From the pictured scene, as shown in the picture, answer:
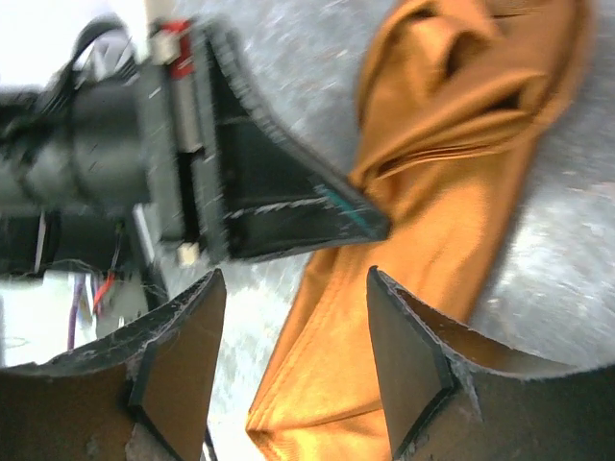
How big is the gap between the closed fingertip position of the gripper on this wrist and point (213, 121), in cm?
6.8

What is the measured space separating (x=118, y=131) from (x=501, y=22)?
17.5 centimetres

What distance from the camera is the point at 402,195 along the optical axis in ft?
0.674

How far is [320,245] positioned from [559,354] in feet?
0.349

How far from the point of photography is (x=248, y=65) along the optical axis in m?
0.323

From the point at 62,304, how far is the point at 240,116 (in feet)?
1.397

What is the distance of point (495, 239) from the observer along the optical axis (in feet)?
0.592

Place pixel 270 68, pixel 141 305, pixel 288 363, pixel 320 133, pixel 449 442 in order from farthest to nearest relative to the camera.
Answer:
pixel 141 305 → pixel 270 68 → pixel 320 133 → pixel 288 363 → pixel 449 442

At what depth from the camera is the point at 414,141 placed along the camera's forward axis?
0.605ft

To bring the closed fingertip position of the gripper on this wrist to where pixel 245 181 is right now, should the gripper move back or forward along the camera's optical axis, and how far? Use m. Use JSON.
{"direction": "forward", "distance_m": 0.027}

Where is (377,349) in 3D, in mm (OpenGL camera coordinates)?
(22, -38, -132)

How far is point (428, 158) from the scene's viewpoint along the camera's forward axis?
18.8 centimetres

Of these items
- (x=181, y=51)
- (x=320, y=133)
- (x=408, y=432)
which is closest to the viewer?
(x=408, y=432)

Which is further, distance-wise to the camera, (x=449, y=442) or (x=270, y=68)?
(x=270, y=68)

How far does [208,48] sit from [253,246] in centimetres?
8.3

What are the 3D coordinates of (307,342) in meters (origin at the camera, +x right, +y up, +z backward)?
(0.000, -0.062, -0.229)

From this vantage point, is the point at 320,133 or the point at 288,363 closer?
the point at 288,363

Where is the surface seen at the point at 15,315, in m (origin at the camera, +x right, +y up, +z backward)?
(-0.419, -0.122, -0.583)

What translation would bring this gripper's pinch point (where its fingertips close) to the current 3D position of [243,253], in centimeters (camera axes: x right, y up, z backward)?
(-2.4, 0.7, -3.8)

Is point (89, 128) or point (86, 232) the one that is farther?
point (86, 232)

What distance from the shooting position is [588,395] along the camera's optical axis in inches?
1.61

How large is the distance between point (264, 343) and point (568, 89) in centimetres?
20.9

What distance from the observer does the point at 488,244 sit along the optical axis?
0.181 metres

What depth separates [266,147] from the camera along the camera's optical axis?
0.172m

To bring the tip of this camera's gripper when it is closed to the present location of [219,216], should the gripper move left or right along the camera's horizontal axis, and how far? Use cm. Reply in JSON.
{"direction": "left", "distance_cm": 3.2}

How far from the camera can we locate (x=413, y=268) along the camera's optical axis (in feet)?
0.654
